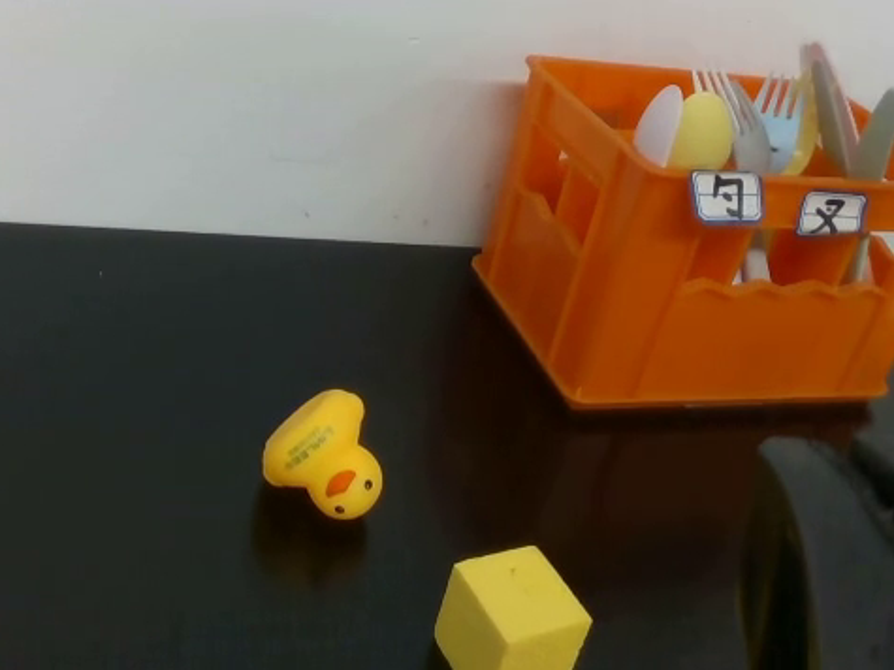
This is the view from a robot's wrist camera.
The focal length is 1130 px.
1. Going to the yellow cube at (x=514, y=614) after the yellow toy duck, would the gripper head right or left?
right
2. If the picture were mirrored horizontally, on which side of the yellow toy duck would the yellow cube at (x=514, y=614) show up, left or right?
left
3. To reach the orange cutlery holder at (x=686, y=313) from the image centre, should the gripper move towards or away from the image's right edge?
towards
